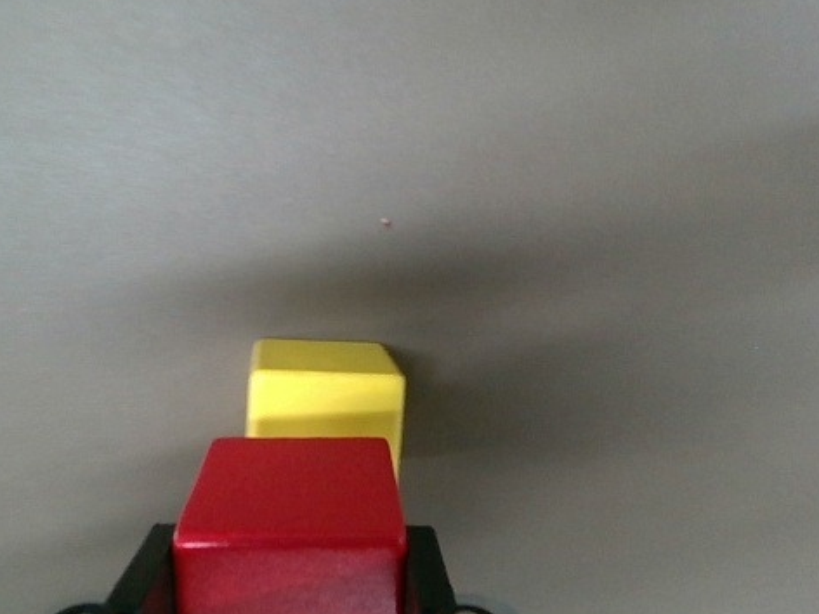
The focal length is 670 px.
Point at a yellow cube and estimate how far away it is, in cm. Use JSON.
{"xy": [325, 396], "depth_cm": 22.2}
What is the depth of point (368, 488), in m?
0.162
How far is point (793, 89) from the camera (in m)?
0.261
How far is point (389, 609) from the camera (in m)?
0.144
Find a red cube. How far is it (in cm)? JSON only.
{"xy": [288, 587], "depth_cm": 14.2}
